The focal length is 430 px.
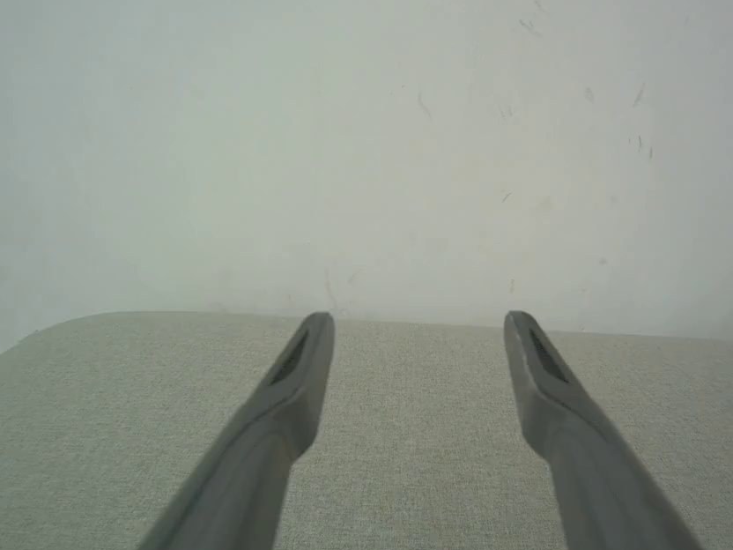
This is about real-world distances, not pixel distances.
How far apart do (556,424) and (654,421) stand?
31.8cm

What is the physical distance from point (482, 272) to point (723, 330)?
0.382 m

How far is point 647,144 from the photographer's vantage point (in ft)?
1.479

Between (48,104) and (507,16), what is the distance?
500 mm

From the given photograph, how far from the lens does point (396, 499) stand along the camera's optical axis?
0.255 meters

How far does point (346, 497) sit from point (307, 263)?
1.093 ft

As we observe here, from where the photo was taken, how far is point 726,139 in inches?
17.33

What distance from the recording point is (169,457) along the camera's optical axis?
11.65 inches

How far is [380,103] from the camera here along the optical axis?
0.459 meters

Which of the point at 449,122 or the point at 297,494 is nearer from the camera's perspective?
the point at 297,494

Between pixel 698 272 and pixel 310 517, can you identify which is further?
pixel 698 272

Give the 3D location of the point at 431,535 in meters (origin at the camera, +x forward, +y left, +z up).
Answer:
(0.234, -0.035, -0.141)

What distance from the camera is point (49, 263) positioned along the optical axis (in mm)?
602

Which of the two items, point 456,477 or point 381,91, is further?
point 381,91

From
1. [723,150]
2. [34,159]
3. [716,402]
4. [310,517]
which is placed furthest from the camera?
[34,159]

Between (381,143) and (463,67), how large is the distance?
0.118m

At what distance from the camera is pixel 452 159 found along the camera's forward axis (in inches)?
18.85

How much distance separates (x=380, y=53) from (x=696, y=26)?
33.5cm

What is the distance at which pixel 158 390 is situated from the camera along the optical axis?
1.202ft

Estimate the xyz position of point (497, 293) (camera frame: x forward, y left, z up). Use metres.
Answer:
(0.550, -0.170, -0.025)

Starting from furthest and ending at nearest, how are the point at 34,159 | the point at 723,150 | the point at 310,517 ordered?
the point at 34,159, the point at 723,150, the point at 310,517

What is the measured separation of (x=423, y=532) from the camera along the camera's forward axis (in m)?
0.235

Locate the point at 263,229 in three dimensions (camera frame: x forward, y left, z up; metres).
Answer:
(0.540, 0.120, 0.054)
